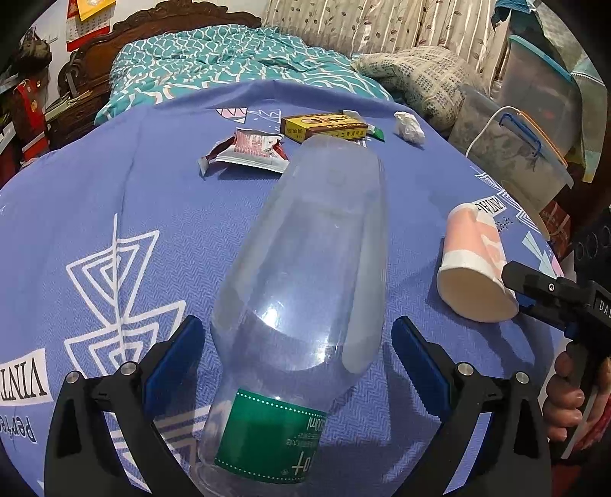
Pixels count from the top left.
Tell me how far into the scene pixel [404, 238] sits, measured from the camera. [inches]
approximately 7.3 in
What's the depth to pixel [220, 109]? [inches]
approximately 12.7 in
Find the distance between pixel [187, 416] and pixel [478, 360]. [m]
approximately 0.192 m
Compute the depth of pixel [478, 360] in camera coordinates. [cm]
approximately 12.5 cm
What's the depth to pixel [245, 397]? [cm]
approximately 6.9 cm
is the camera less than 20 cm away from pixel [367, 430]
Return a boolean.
true
